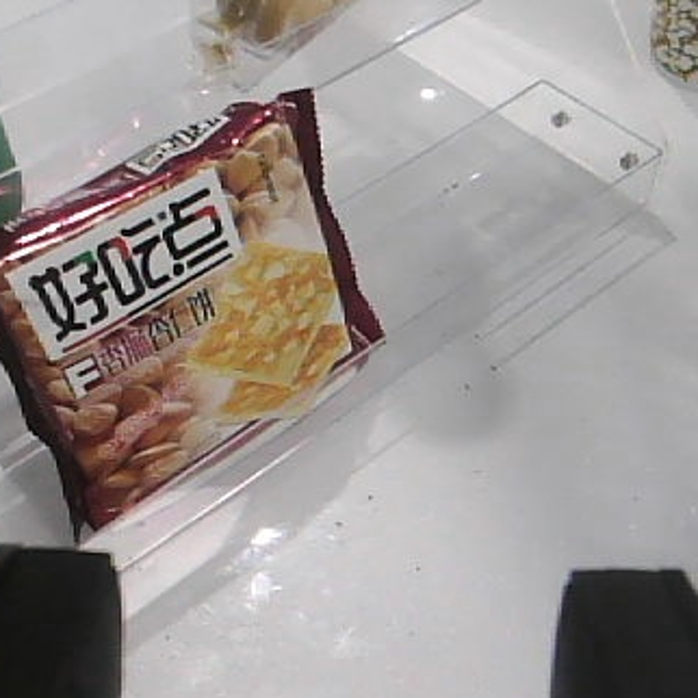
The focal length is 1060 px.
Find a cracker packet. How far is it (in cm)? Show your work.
Location: (165, 313)
Edges: (18, 394), (335, 219)
Size in pixels = √((335 - 18)² + (394 - 219)²) = 362 px
True size ≈ 13.5 cm
Depth = focal length × true size / size in pixels = 1060 × 13.5 / 362 = 39.5 cm
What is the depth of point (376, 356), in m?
0.466
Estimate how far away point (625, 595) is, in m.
0.105
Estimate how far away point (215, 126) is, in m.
0.373
